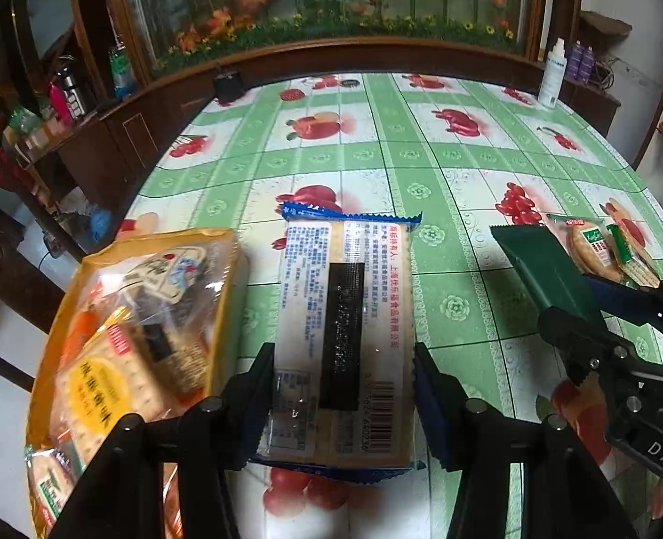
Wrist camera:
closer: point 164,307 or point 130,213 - Point 164,307
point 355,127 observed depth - 0.347 m
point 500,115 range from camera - 0.372 m
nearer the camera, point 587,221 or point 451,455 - Point 451,455
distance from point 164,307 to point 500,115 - 0.519 m
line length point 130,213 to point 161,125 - 1.166 m
